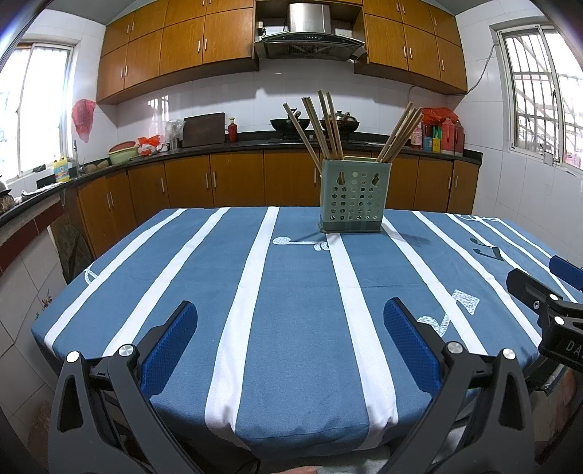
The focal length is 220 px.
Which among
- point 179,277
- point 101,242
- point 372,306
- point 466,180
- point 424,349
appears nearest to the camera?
point 424,349

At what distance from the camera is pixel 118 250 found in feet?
1.178

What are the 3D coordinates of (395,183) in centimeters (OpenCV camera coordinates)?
(80.0, -40.1, 154.9)

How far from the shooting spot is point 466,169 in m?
1.479

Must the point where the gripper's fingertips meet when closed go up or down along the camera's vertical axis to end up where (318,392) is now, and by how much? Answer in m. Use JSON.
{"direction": "down", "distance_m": 0.095}

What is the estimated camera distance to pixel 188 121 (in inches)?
68.77

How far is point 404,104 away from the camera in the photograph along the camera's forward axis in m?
1.762

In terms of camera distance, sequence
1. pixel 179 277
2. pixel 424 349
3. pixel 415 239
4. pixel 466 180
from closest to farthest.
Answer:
pixel 424 349, pixel 179 277, pixel 415 239, pixel 466 180

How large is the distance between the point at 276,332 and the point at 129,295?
0.215m

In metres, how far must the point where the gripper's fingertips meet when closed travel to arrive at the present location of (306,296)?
0.145

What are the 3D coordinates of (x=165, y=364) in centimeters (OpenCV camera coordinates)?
(-5.2, 5.3, 7.2)

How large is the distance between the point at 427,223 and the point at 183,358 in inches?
22.27

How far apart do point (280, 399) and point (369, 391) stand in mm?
75

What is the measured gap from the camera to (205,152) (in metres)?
1.415

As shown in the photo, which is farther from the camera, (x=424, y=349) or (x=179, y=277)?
(x=179, y=277)

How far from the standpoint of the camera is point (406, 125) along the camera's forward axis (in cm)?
32.3

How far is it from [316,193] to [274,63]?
132.0 centimetres

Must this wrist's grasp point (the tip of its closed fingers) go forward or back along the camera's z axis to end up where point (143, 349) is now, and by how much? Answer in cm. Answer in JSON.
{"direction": "back", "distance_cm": 6.4}

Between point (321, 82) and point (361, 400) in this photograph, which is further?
point (321, 82)

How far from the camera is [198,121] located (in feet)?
5.775

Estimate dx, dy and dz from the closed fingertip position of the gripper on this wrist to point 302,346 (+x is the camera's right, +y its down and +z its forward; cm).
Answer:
(1.2, 7.2, 7.0)

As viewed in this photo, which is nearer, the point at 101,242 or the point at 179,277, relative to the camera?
the point at 179,277

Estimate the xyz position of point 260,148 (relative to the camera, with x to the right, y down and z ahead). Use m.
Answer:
(-0.201, -0.588, 1.423)

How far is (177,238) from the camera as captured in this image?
0.414 meters

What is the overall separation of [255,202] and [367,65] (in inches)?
58.64

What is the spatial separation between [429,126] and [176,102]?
2504 mm

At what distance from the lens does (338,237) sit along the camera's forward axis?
41.9 cm
